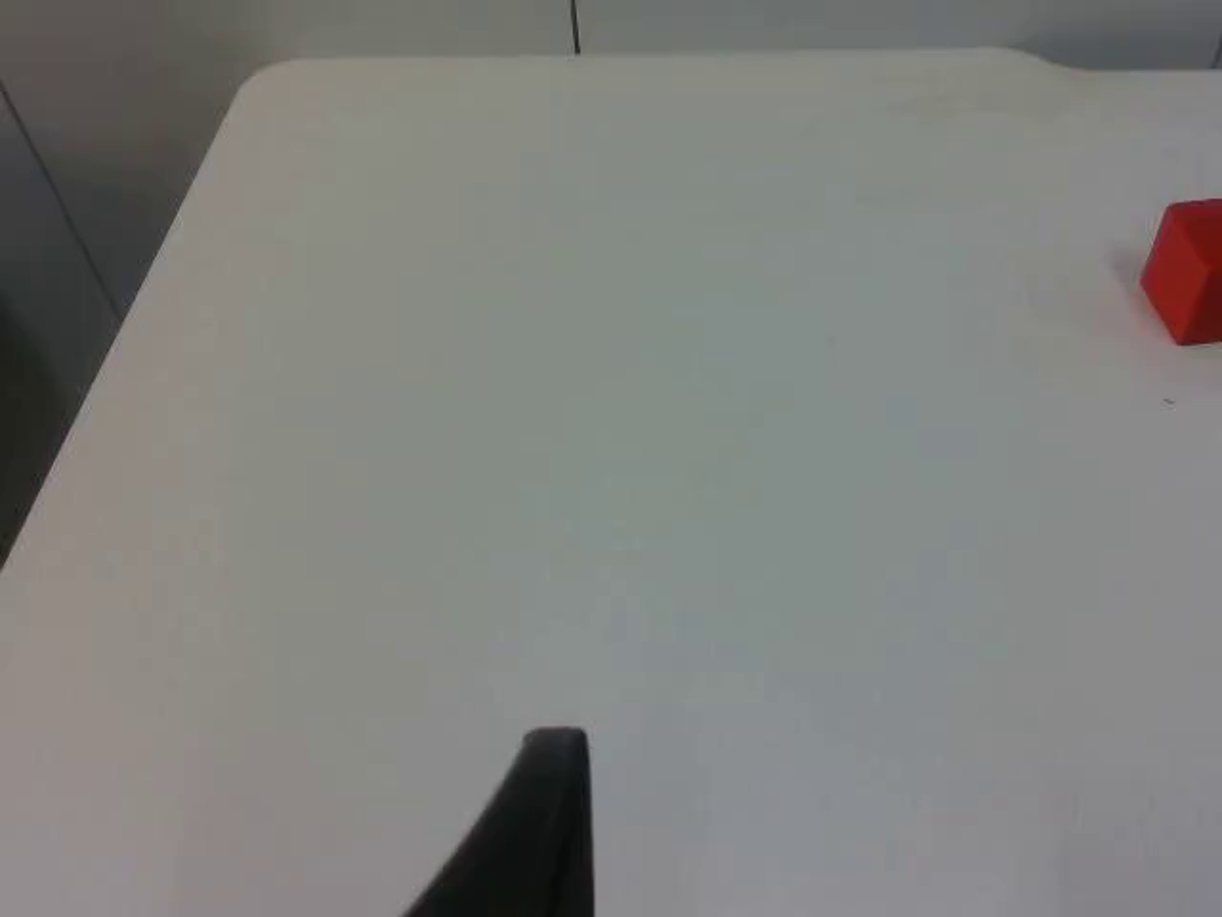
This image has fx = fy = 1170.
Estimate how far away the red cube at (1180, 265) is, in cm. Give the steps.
True span ≈ 6.5 cm
Opposite edges: (1180, 203), (1180, 344)
Span in the image = 344 - 203 = 141 px
Depth = focal length * true span / span in the image = 1170 * 6.5 / 141 = 53.9 cm
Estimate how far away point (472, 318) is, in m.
0.586
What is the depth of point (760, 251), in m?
0.612
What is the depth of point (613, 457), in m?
0.520
